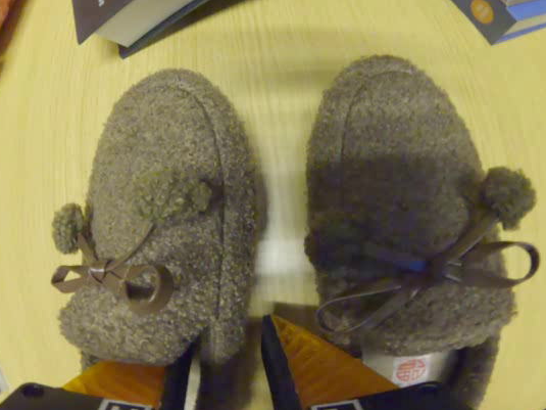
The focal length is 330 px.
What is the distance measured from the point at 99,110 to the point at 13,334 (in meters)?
0.207

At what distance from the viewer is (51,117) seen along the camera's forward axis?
0.186 meters

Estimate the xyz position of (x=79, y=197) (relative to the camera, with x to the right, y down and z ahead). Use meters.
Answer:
(-0.120, -0.003, 0.179)

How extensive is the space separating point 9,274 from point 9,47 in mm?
232

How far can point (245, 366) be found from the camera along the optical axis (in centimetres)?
16.2

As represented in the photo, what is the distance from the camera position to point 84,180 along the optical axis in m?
0.180

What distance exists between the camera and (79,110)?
7.29 inches

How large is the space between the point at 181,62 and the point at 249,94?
0.054 meters

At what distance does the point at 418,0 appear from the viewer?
179 mm

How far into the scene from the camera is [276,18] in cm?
18.4

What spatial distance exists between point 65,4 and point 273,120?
23.3cm

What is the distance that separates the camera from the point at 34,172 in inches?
7.17

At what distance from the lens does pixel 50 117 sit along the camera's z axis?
0.186 meters

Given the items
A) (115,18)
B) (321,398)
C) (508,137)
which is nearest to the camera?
(321,398)

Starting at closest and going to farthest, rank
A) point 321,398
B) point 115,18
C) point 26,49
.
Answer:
point 321,398, point 115,18, point 26,49

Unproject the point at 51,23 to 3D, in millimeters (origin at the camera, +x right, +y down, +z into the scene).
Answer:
(-189, -178, 193)

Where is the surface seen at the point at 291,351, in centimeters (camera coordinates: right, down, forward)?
(0.8, 6.3, 11.3)

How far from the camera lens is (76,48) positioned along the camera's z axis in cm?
19.0

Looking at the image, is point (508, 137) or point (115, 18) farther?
point (508, 137)

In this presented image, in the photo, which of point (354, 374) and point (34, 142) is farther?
point (34, 142)

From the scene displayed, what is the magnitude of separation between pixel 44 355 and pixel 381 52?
0.333 meters

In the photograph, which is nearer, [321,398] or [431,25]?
[321,398]

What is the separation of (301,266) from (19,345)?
0.222 metres
